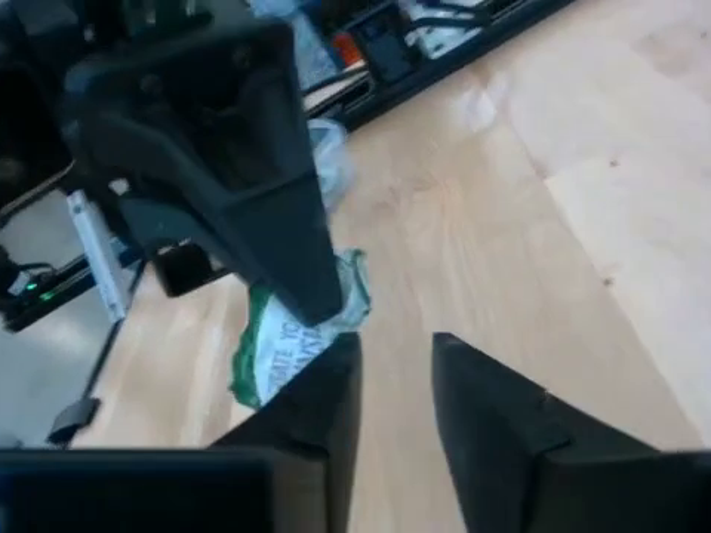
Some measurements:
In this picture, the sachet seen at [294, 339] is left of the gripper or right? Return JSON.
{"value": "left"}
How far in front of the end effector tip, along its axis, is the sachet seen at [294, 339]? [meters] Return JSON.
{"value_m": 0.01}
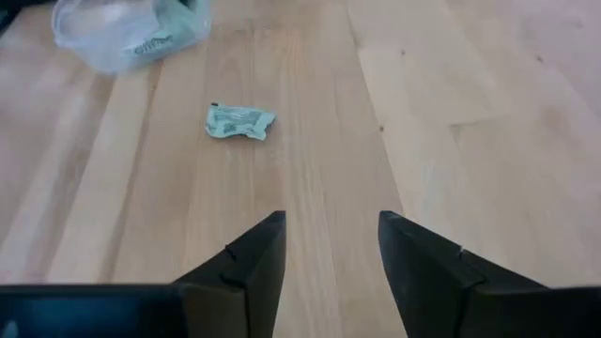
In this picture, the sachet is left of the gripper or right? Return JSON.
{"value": "left"}
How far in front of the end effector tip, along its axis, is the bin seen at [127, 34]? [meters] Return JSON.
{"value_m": 0.24}
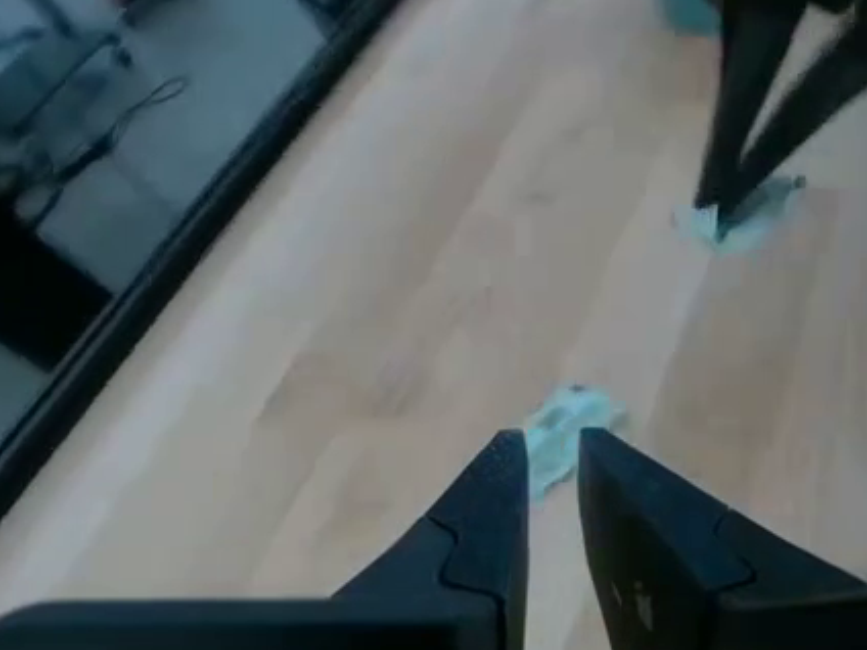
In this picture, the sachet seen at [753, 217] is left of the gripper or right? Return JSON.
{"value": "right"}
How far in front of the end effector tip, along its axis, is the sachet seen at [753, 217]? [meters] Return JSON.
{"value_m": 0.11}
